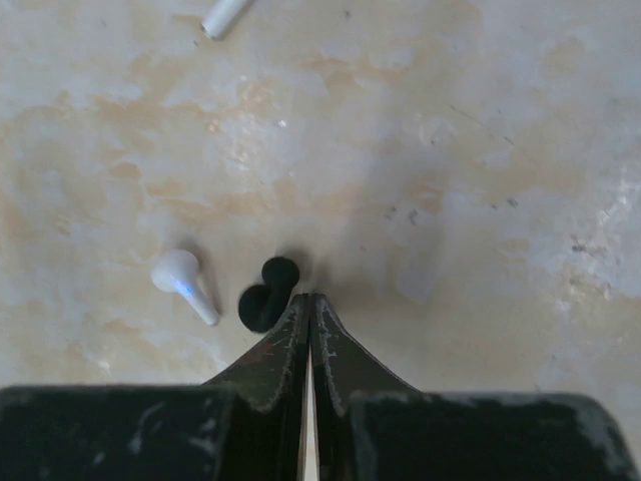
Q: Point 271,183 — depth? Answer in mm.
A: Approx. 145mm.
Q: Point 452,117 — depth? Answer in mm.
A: Approx. 121mm.
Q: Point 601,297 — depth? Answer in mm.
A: Approx. 122mm.
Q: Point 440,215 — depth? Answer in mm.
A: Approx. 130mm.
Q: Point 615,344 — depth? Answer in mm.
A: Approx. 124mm.
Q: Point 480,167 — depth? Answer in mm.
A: Approx. 123mm.
